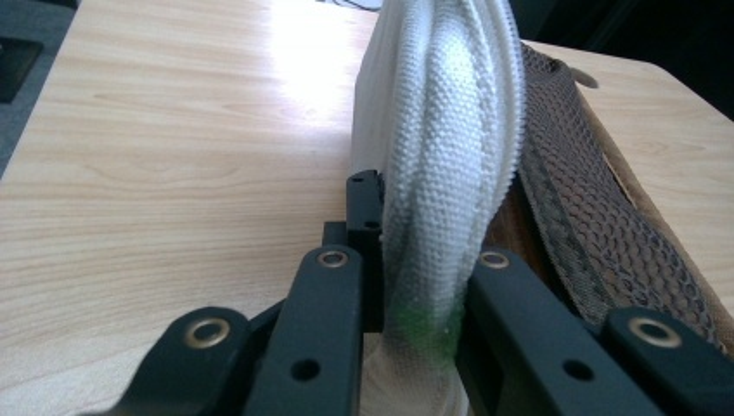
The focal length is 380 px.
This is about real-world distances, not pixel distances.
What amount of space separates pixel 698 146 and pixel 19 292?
0.627 m

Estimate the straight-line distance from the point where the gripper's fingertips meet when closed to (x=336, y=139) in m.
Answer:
0.173

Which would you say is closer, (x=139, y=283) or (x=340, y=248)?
(x=340, y=248)

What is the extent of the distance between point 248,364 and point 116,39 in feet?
1.038

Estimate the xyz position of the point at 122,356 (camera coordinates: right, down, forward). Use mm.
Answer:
(-98, 59, 149)

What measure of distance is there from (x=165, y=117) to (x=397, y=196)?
0.725 ft

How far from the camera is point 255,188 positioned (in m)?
0.224

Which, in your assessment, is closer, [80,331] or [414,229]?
[414,229]

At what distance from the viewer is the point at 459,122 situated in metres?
0.073

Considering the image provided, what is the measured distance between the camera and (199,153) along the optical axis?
22.9 cm

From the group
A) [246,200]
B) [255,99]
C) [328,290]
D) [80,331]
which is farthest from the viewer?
[255,99]

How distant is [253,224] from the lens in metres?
0.207

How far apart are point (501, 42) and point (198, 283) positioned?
0.163 metres

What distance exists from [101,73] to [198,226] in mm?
146

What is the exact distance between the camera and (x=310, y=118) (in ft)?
0.919

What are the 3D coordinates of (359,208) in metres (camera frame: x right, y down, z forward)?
(-0.002, 0.000, 0.096)

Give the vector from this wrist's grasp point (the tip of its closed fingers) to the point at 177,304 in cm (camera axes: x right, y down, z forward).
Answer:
(-9.5, 4.1, 5.7)

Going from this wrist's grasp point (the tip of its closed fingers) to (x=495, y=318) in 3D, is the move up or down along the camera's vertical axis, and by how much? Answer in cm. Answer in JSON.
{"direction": "down", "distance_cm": 1.6}

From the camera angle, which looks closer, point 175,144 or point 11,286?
point 11,286

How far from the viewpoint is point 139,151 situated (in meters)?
0.218

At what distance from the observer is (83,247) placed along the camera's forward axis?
17.3cm

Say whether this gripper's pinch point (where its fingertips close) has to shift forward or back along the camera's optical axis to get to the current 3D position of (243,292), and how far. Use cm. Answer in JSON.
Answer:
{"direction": "forward", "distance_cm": 6.9}

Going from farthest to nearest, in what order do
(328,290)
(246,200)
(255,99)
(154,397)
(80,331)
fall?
(255,99) > (246,200) > (80,331) > (328,290) > (154,397)

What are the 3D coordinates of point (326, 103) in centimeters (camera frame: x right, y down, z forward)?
(-3.2, -8.3, 29.8)

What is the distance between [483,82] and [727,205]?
1.484 ft

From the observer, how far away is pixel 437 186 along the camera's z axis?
0.239ft

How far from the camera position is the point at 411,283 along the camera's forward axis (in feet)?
0.258
